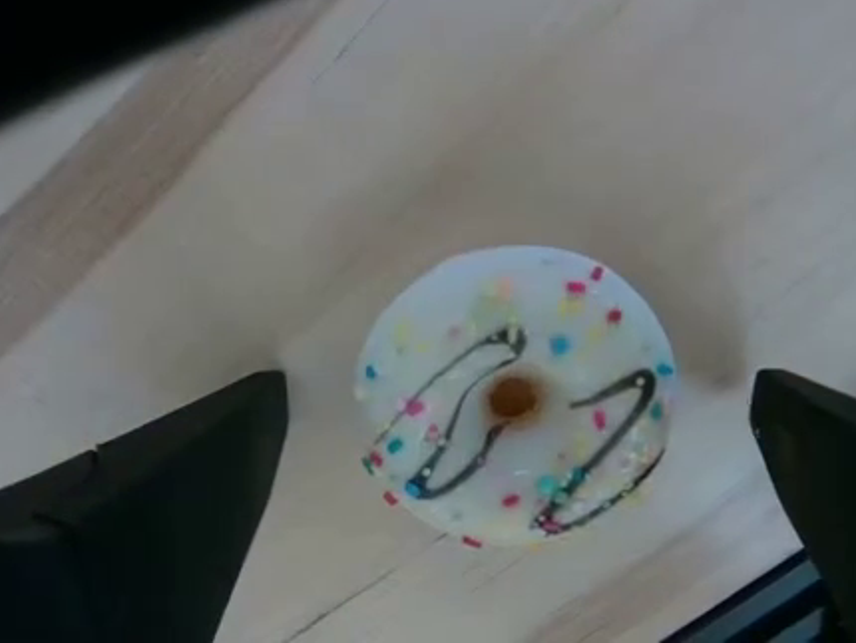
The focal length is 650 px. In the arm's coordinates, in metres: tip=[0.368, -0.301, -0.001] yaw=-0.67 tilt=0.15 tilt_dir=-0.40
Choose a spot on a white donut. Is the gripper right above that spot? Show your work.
White donut: pixel (514, 399)
Where the gripper would land: (526, 403)
Offset right in the image ≈ -0.005 m
Offset up in the image ≈ 0.008 m
Image right, in the arm's axes = (cos(yaw), sin(yaw)) = (cos(-0.67), sin(-0.67)) = (0.784, -0.621)
Image up, in the arm's axes = (-sin(yaw), cos(yaw)) = (0.621, 0.784)
Move = offset right × image right + offset up × image up = -0.005 × (0.784, -0.621) + 0.008 × (0.621, 0.784) = (0.001, 0.009) m
Target = tip + move = (0.368, -0.301) + (0.001, 0.009) = (0.369, -0.292) m
Length of the move = √(0.001² + 0.009²) = 0.009 m
Lined up (within 0.02 m)? 0.009 < 0.02, so yes
